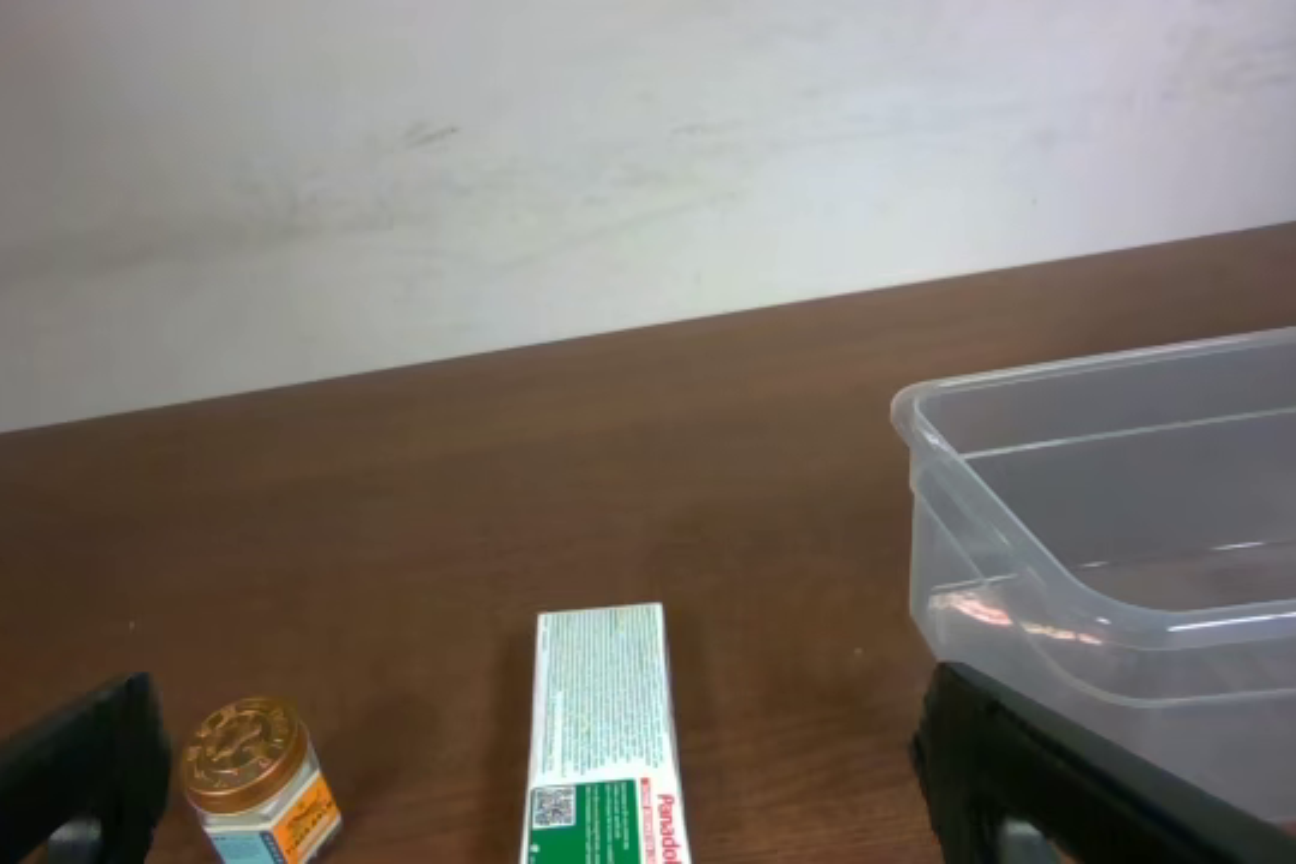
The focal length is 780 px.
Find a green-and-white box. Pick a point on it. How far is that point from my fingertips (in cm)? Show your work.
Where the fingertips would meet: pixel (542, 710), depth ~ 9.5 cm
Green-and-white box: pixel (603, 778), depth ~ 24.7 cm
Ahead = object depth - fingertip depth = 24.7 - 9.5 = 15.2 cm
Right of the fingertips ~ 1.8 cm
Down from the fingertips ~ 7.6 cm
Straight-line distance = sqrt(ahead**2 + right**2 + down**2) = sqrt(15.2**2 + 1.8**2 + 7.6**2) = 17.1 cm
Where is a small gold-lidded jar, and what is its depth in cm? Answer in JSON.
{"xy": [250, 776], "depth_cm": 23.9}
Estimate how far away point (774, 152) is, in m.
0.57
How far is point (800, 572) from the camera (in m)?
0.36
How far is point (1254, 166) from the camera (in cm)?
59.8
